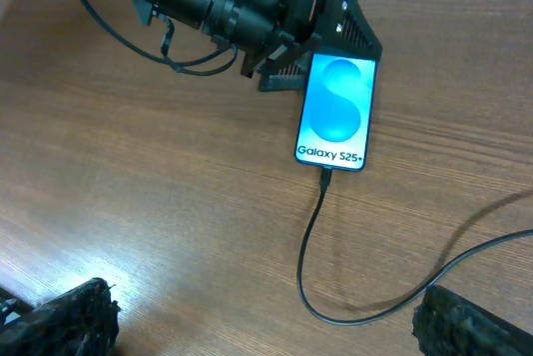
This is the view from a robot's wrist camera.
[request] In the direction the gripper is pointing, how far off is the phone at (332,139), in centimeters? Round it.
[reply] 27 centimeters
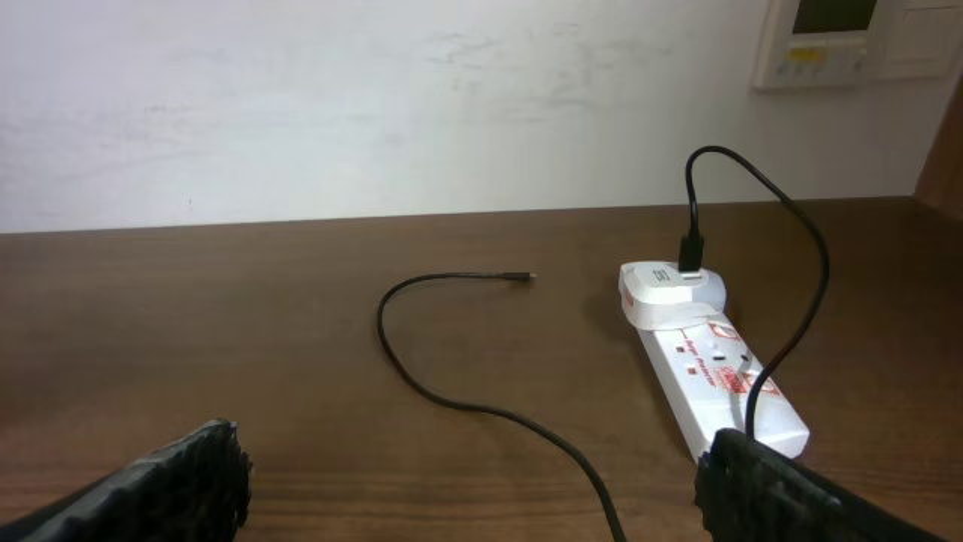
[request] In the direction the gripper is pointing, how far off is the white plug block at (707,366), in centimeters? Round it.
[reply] 20 centimeters
